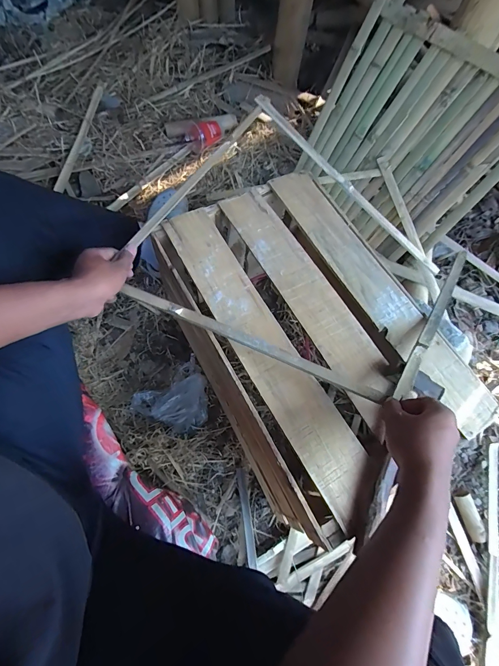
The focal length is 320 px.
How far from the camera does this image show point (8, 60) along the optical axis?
1116 mm

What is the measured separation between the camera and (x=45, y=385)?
45.3 centimetres

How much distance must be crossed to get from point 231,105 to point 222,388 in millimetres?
990

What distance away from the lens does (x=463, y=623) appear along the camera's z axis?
656 mm

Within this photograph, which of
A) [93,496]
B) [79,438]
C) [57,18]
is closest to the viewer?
[93,496]

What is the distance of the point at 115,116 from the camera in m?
1.069

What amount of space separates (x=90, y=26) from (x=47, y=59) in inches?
9.67

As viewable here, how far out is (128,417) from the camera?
0.787 meters

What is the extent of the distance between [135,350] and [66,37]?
4.098 feet

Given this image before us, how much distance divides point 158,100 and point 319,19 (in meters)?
0.726

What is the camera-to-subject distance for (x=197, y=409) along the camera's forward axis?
764 mm

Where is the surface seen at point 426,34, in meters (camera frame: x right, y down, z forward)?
(0.394, -0.664, 0.719)

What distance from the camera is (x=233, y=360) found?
862 millimetres

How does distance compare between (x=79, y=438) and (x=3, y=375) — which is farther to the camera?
(x=79, y=438)

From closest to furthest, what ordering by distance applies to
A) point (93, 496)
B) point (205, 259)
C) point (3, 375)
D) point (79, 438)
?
1. point (3, 375)
2. point (93, 496)
3. point (79, 438)
4. point (205, 259)

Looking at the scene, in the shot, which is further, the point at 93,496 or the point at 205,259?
the point at 205,259

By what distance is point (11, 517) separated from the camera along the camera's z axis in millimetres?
287

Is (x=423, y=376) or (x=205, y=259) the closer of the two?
(x=423, y=376)

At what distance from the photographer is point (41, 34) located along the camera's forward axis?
3.900 ft

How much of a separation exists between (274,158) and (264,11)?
0.793 m

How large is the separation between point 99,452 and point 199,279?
1.077 feet

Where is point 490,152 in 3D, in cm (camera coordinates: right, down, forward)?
(54.4, -40.8, 73.4)

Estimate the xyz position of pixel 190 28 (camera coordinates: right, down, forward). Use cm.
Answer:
(-21.1, -107.6, 113.5)
